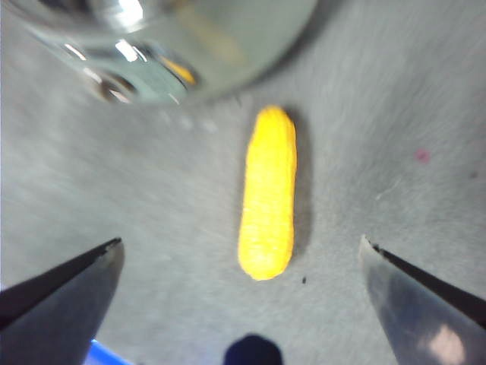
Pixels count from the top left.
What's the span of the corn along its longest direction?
14.0 centimetres
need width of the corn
4.0 centimetres
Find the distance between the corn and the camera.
26.3 centimetres
